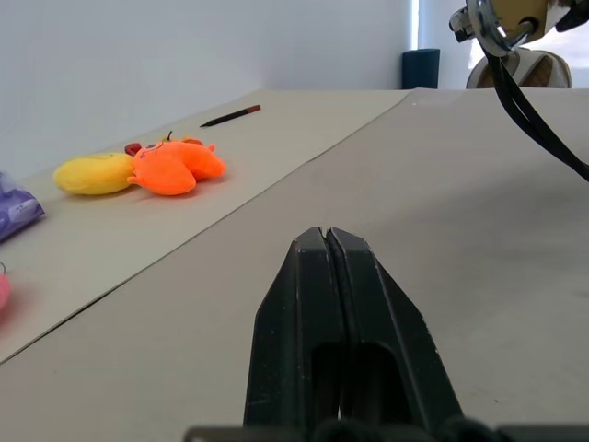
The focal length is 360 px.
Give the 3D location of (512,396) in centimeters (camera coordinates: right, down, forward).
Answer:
(9.3, 7.4, 15.3)

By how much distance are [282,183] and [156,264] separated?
0.163 m

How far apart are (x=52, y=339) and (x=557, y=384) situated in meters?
0.280

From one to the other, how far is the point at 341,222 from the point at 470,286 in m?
0.119

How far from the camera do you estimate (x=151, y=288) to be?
0.265m

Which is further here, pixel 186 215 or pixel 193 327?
pixel 186 215

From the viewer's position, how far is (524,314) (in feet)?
0.623

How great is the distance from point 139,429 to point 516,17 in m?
0.256

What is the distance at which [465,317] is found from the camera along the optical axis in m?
0.195

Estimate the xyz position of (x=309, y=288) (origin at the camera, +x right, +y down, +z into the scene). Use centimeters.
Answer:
(0.3, 1.2, 6.7)

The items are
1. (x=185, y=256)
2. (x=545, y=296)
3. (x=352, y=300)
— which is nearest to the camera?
(x=352, y=300)

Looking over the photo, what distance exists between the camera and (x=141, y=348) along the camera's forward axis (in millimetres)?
212

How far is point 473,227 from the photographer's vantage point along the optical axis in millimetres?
266

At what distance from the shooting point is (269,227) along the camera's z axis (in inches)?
12.49

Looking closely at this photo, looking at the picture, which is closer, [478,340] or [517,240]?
[478,340]

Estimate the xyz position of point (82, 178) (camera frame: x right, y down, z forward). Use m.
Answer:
(-0.247, -0.052, 0.423)

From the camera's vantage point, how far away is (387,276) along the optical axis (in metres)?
0.073

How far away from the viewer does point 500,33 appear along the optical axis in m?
0.168

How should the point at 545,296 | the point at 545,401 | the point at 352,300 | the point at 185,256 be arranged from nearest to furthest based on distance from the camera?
the point at 352,300
the point at 545,401
the point at 545,296
the point at 185,256

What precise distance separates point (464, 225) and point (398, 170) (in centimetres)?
12.5

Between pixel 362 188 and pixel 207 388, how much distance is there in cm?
24.1

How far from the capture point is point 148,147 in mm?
427

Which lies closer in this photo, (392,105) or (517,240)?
(517,240)
